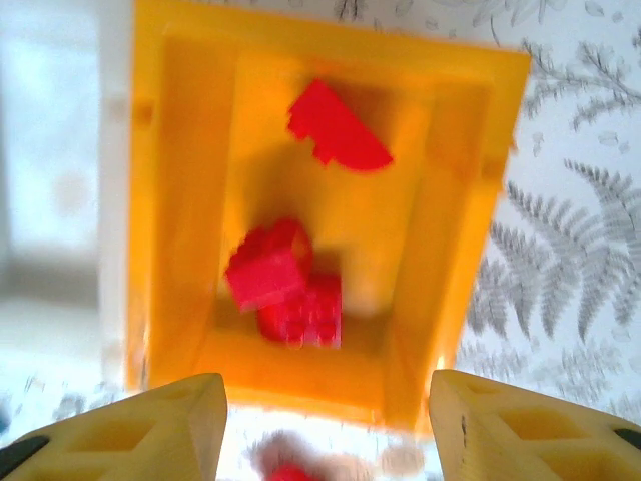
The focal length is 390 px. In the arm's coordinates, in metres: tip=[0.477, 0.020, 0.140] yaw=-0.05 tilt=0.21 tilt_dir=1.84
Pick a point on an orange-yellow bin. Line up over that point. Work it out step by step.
Orange-yellow bin: at (446, 201)
Spot straight below the gripper: (339, 252)
Error right in the image ≈ 0.041 m
Error up in the image ≈ 0.035 m
Image right, in the arm's axes = (cos(yaw), sin(yaw)) = (cos(-0.05), sin(-0.05)) = (0.999, -0.050)
Image up, in the arm's axes = (-sin(yaw), cos(yaw)) = (0.050, 0.999)
Move = error right * image right + error up * image up = 0.041 * (0.999, -0.050) + 0.035 * (0.050, 0.999) = (0.043, 0.033) m
New position = tip + move = (0.477, 0.020) + (0.043, 0.033) = (0.520, 0.053) m
Distance to move = sqrt(0.043^2 + 0.033^2) = 0.054 m
Already lined up (within 0.02 m)? 0.054 >= 0.02, so no
